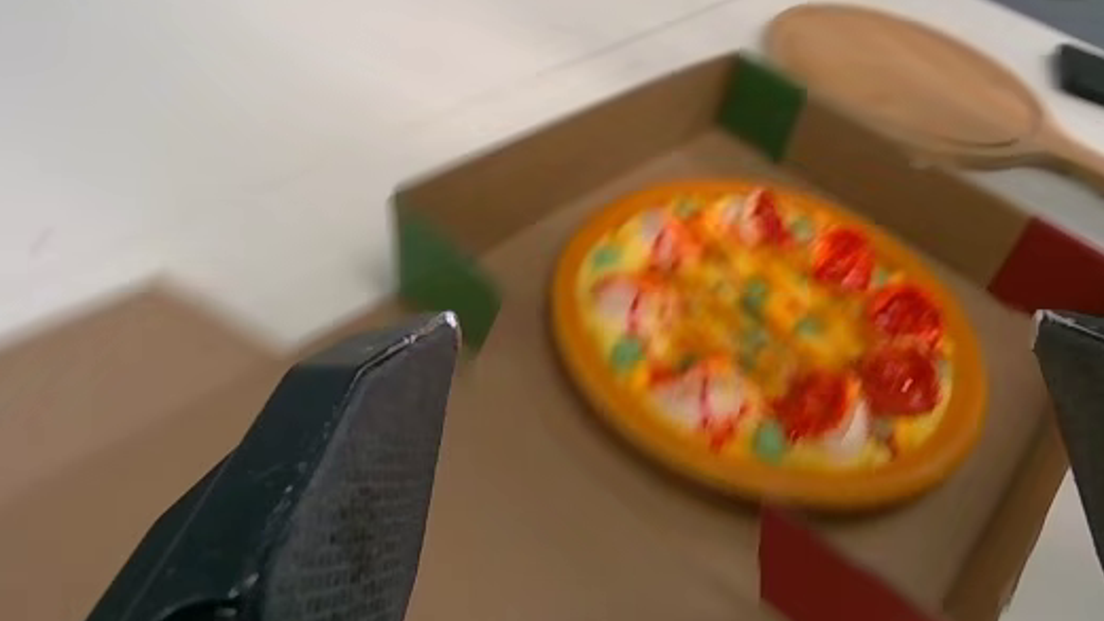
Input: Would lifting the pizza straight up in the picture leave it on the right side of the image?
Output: yes
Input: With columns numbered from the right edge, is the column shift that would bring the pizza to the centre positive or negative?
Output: positive
